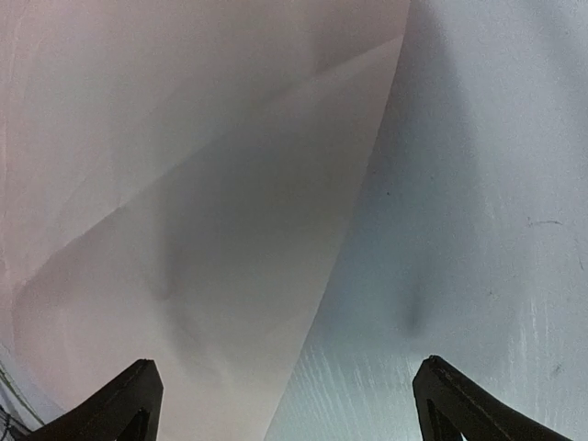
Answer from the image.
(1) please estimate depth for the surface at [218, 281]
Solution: About 125 mm from the camera.
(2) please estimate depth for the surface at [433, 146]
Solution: About 88 mm from the camera.
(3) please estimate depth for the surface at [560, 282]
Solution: About 78 mm from the camera.
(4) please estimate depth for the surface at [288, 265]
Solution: About 112 mm from the camera.
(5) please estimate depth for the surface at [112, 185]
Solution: About 139 mm from the camera.
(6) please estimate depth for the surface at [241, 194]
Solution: About 114 mm from the camera.
